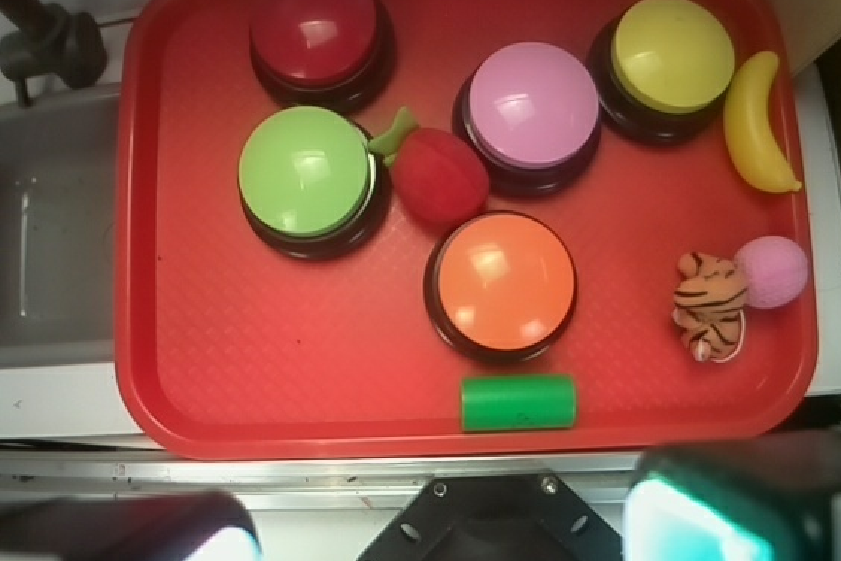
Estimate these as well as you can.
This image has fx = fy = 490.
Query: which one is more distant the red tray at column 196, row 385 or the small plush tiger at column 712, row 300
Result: the red tray
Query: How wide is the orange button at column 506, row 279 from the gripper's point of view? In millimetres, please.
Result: approx. 73 millimetres
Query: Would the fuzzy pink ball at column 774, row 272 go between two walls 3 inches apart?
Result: yes
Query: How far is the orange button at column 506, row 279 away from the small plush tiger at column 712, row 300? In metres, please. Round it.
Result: approx. 0.11 metres
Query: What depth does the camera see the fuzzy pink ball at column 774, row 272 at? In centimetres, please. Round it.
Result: approx. 26 centimetres
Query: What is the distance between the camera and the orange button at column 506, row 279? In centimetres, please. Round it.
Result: approx. 26 centimetres
